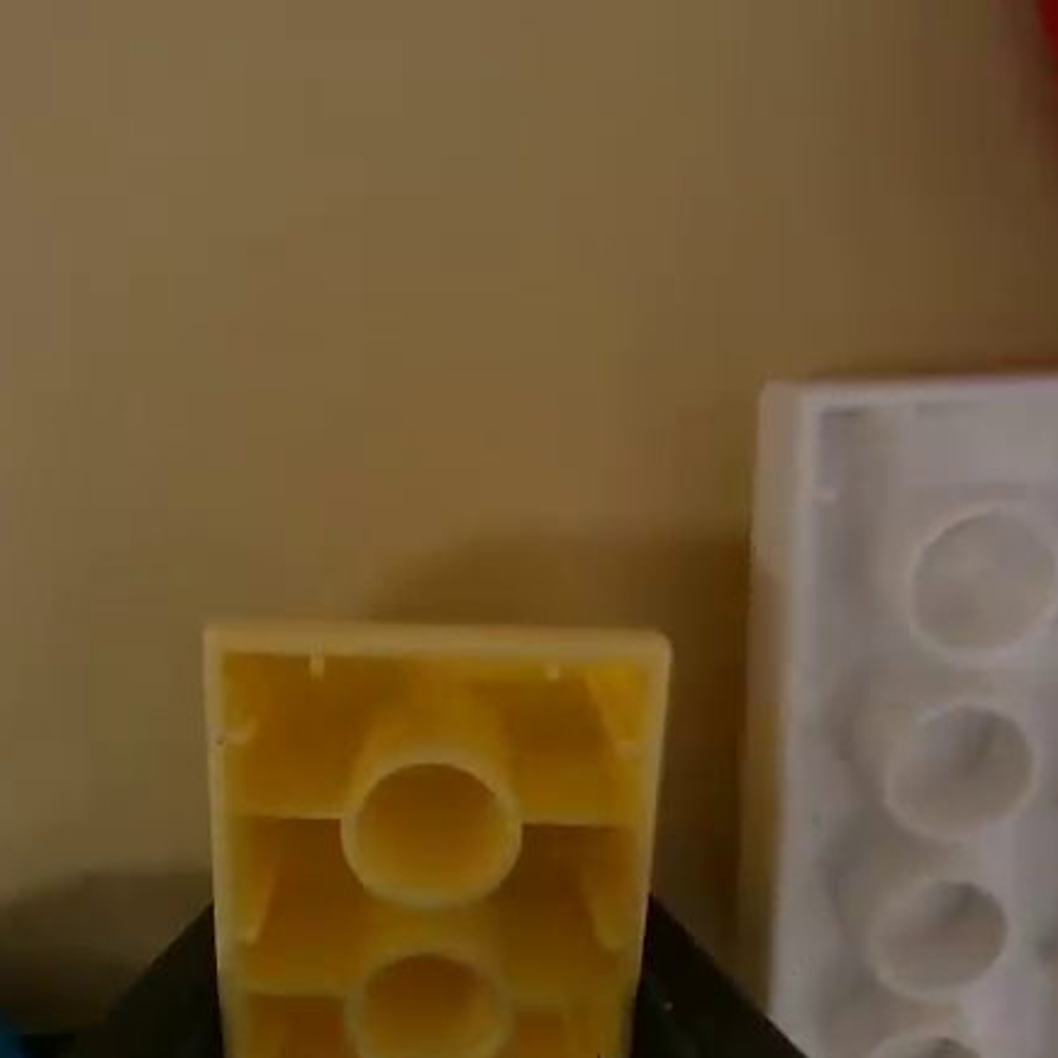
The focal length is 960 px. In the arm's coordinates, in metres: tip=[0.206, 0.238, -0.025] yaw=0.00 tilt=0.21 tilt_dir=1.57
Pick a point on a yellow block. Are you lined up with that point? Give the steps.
Yellow block: at (432, 910)
Spot straight below the gripper: (428, 939)
Offset right in the image ≈ 0.000 m
Offset up in the image ≈ 0.015 m
Image right, in the arm's axes = (cos(yaw), sin(yaw)) = (cos(0.00), sin(0.00)) = (1.000, 0.000)
Image up, in the arm's axes = (-sin(yaw), cos(yaw)) = (0.000, 1.000)
Move = offset right * image right + offset up * image up = 0.000 * (1.000, 0.000) + 0.015 * (0.000, 1.000) = (0.000, 0.015) m
New position = tip + move = (0.206, 0.238) + (0.000, 0.015) = (0.206, 0.253) m
Distance to move = sqrt(0.000^2 + 0.015^2) = 0.015 m
Lined up (within 0.02 m)? 0.015 < 0.02, so yes
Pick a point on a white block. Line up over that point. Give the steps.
White block: at (951, 791)
Spot straight below the gripper: (428, 939)
Offset right in the image ≈ 0.046 m
Offset up in the image ≈ 0.019 m
Image right, in the arm's axes = (cos(yaw), sin(yaw)) = (cos(0.00), sin(0.00)) = (1.000, 0.000)
Image up, in the arm's axes = (-sin(yaw), cos(yaw)) = (0.000, 1.000)
Move = offset right * image right + offset up * image up = 0.046 * (1.000, 0.000) + 0.019 * (0.000, 1.000) = (0.046, 0.019) m
New position = tip + move = (0.206, 0.238) + (0.046, 0.019) = (0.252, 0.257) m
Distance to move = sqrt(0.046^2 + 0.019^2) = 0.050 m
Lined up already (within 0.02 m)? 0.050 >= 0.02, so no
